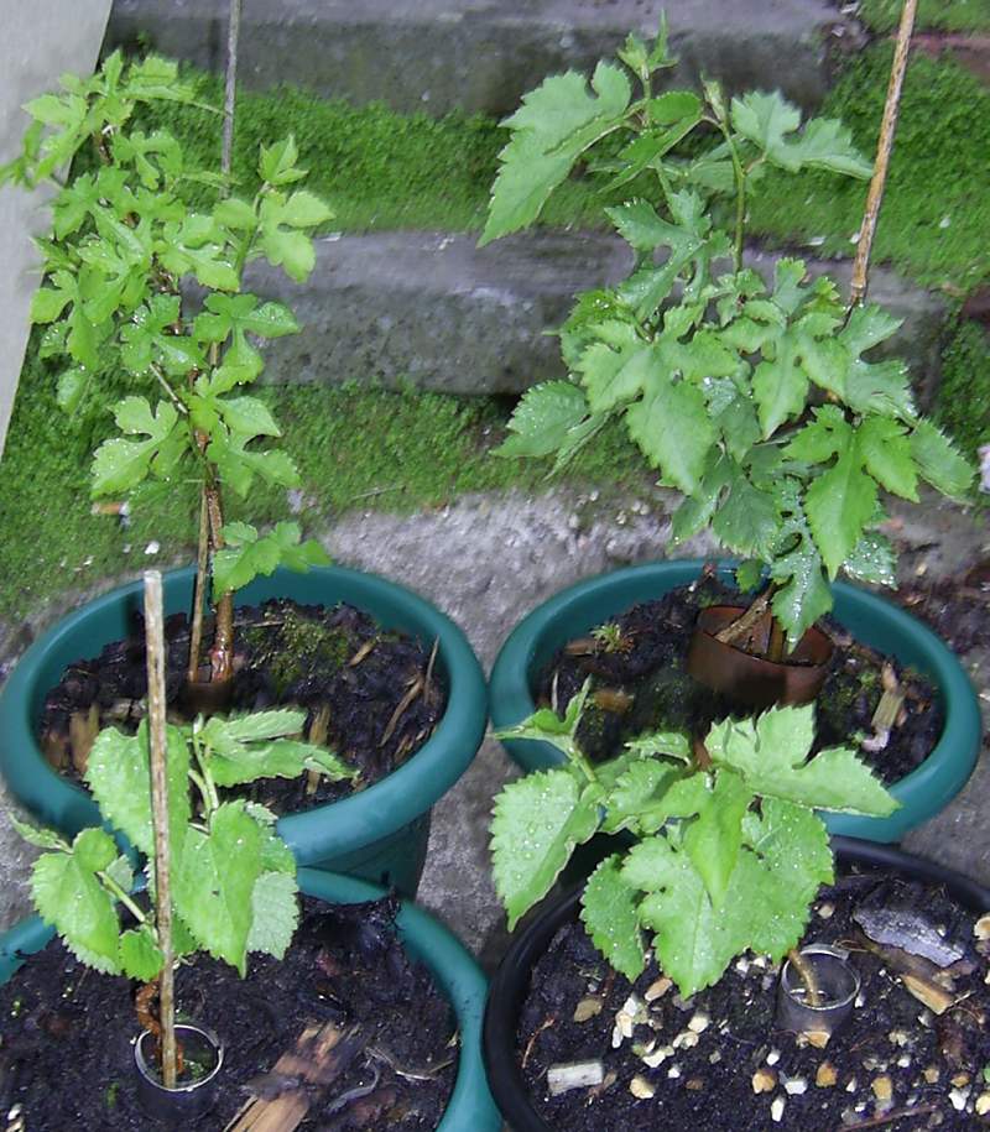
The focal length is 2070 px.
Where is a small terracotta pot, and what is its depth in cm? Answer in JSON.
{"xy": [753, 668], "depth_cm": 144.7}
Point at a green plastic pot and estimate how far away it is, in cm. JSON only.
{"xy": [849, 611], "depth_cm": 153.9}
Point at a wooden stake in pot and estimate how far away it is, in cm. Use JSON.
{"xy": [160, 815], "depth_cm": 108.1}
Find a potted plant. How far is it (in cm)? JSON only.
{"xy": [729, 398], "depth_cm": 127.0}
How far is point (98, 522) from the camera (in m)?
1.87
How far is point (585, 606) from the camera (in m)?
1.54
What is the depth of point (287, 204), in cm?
127.6
